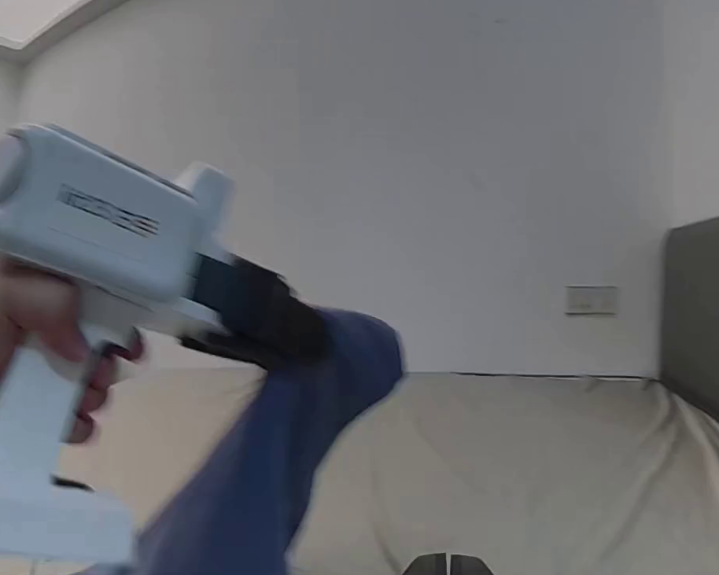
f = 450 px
[INFO] straight-line distance point (370, 97) to point (322, 35) (feet): 1.1
[INFO] point (307, 277) distance from point (573, 5) (feet): 4.4
[INFO] distance between point (245, 204) and point (593, 31) (feet): 4.5
[INFO] farther from lens, point (370, 97) or point (478, 401): point (370, 97)
[INFO] less depth (point (593, 31) vs point (322, 35)): point (593, 31)
